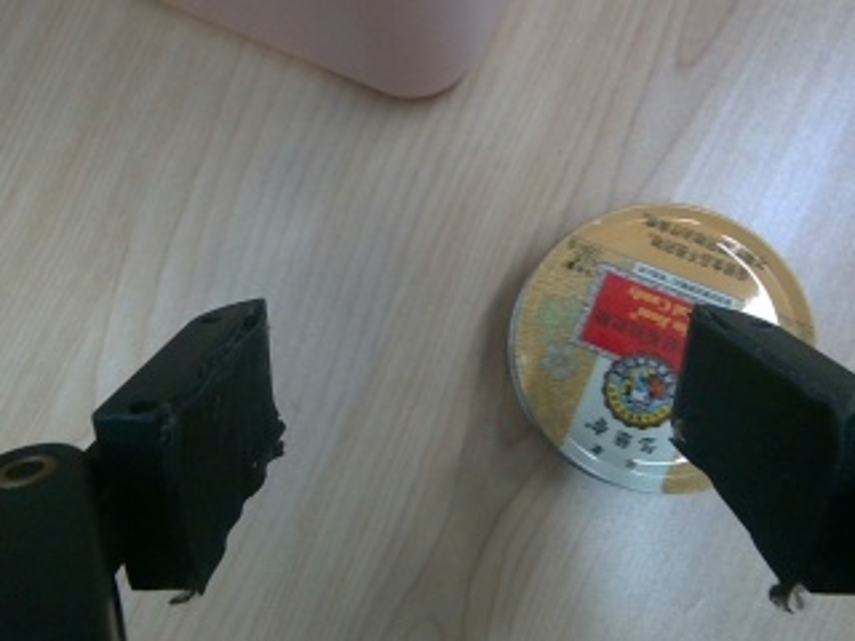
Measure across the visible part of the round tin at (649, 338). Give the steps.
True size ≈ 6.9 cm
Edge pixels: (565, 456), (734, 222)
Apparent size = √((734 - 565)² + (456 - 222)²) = 289 px
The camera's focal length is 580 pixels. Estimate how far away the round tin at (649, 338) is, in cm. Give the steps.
Distance from the camera = focal length · true size / apparent size = 580 · 6.9 / 289 = 13.8 cm
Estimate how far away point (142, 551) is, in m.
0.070
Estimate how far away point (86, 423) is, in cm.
18.0
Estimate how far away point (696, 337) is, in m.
0.096
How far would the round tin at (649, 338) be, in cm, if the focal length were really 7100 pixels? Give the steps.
Distance from the camera = focal length · true size / apparent size = 7100 · 6.9 / 289 = 169.5 cm
